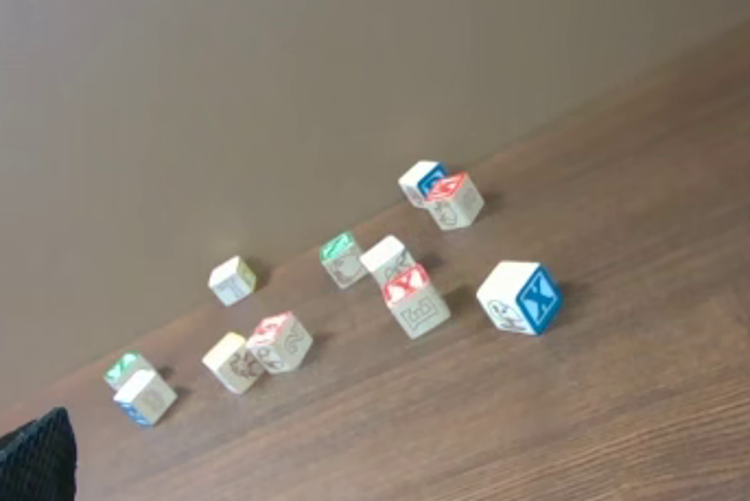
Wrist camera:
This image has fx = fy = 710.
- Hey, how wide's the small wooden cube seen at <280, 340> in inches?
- Approximately 1.6 inches.
